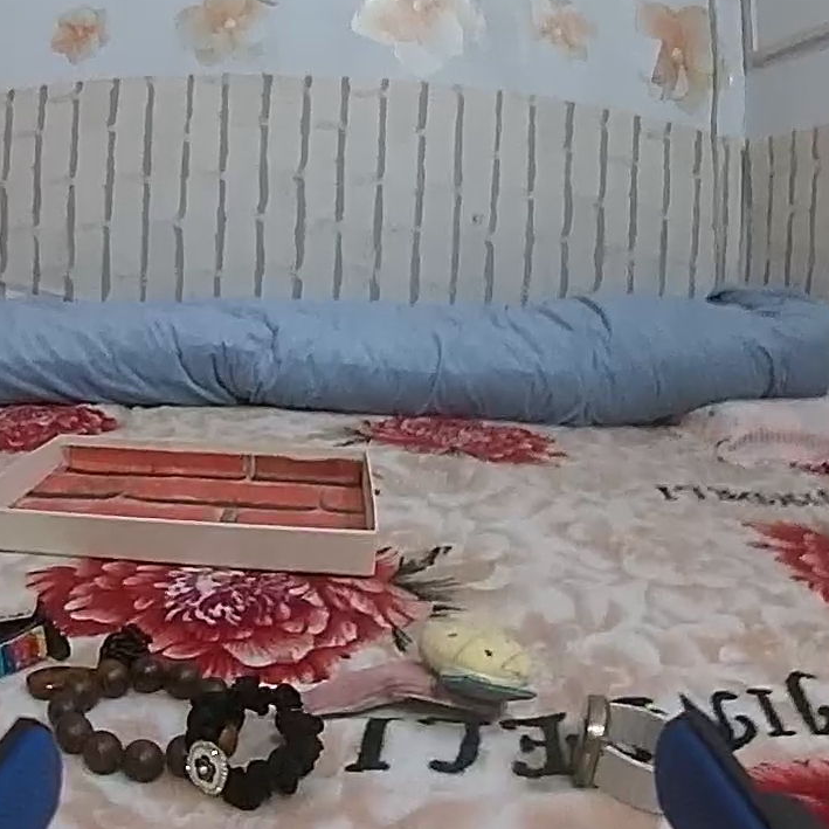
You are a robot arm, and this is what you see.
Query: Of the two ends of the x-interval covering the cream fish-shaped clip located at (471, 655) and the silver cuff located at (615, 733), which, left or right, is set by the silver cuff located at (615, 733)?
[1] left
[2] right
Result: 2
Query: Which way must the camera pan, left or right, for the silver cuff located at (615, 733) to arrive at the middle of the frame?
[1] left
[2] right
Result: 2
